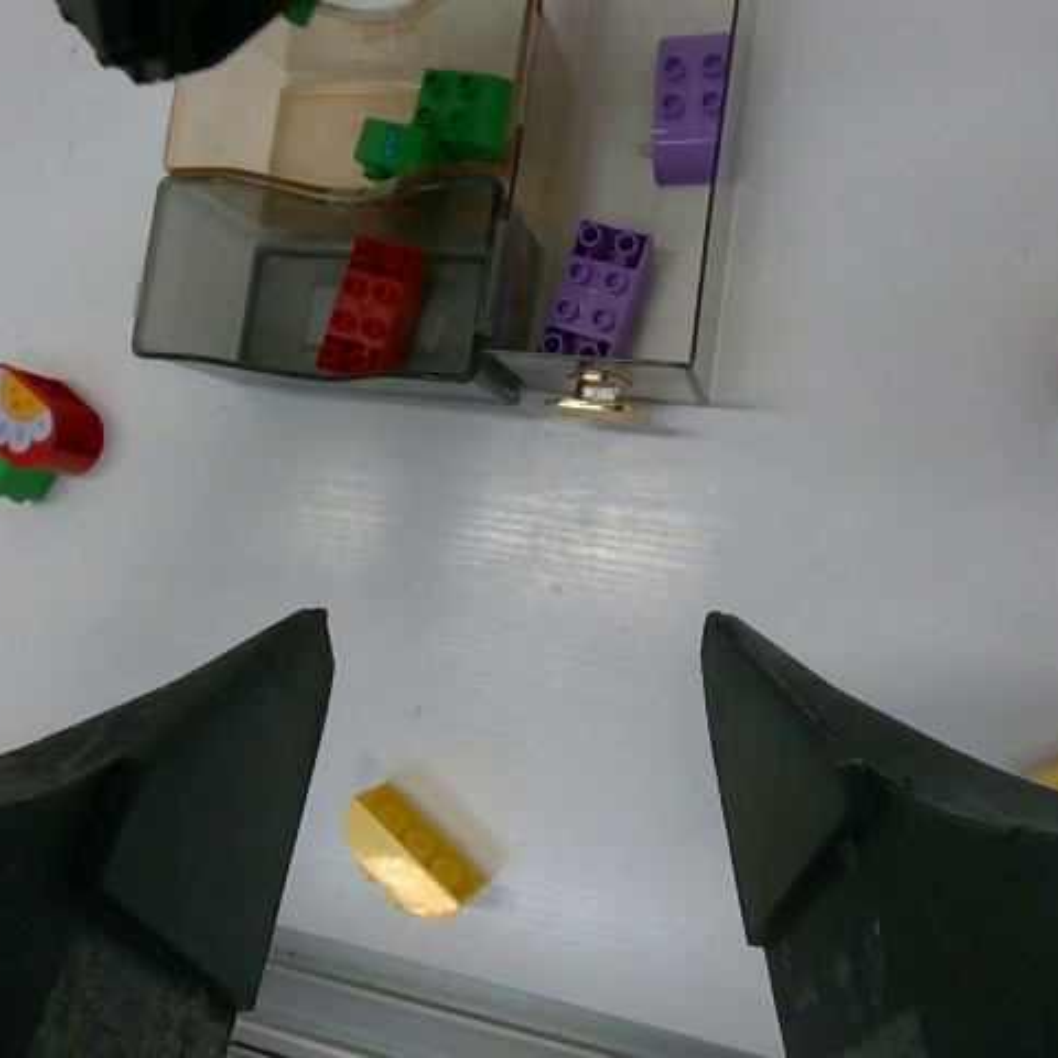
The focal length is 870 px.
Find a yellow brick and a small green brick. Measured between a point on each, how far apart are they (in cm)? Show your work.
Yellow brick: at (406, 854), depth ≈ 35.1 cm
Small green brick: at (391, 148), depth ≈ 37.3 cm
Offset across the image ≈ 29.7 cm
Depth offset = 37.3 - 35.1 = 2.2 cm
Distance = sqrt(offset across the image^2 + depth offset^2) = sqrt(29.7^2 + 2.2^2) = 29.8 cm
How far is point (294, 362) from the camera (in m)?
0.418
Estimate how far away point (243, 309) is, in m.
0.423
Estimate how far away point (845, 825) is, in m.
0.078
